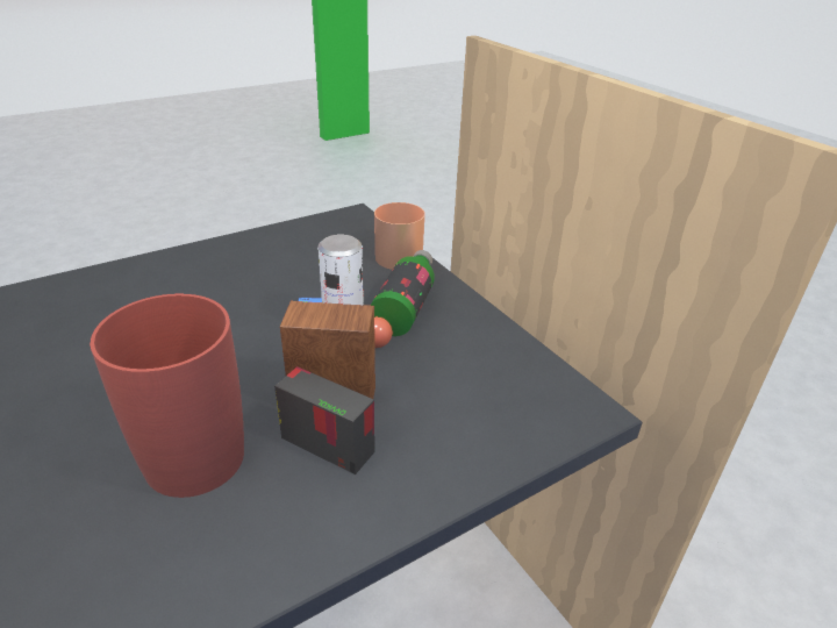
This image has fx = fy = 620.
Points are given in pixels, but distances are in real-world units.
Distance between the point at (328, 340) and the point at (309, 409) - 7.5 cm
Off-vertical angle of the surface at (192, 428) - 2 deg
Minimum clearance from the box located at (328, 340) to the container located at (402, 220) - 27.7 cm
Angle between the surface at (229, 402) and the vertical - 2 deg
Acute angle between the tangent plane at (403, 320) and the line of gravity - 0 deg
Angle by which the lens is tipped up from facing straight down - 55 deg
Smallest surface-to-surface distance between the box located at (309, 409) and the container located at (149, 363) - 3.3 cm
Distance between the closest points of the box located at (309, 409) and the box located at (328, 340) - 1.0 cm
